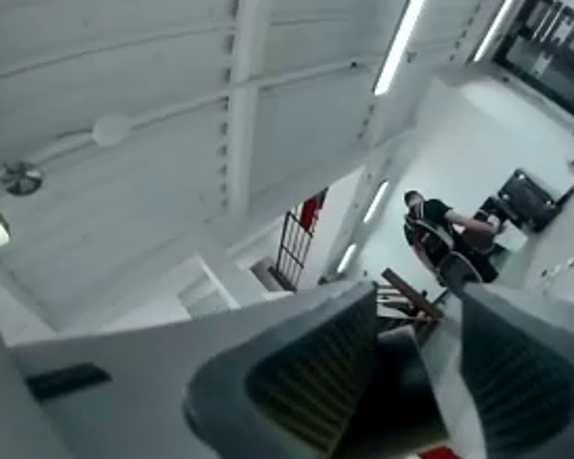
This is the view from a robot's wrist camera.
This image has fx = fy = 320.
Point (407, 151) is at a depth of 4.816 meters.
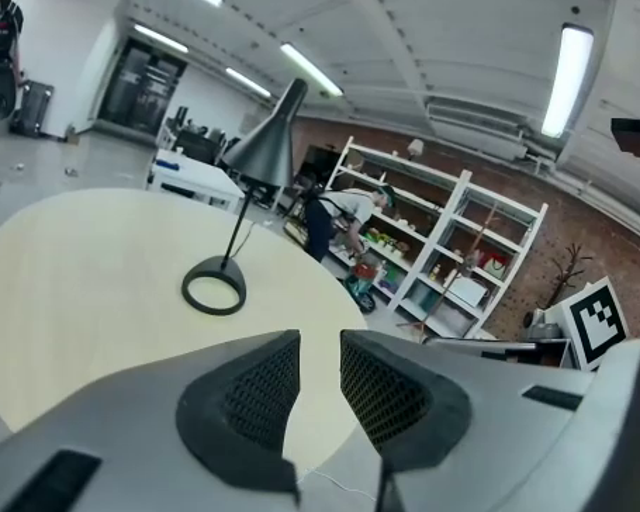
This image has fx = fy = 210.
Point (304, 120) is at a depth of 4.888 meters.
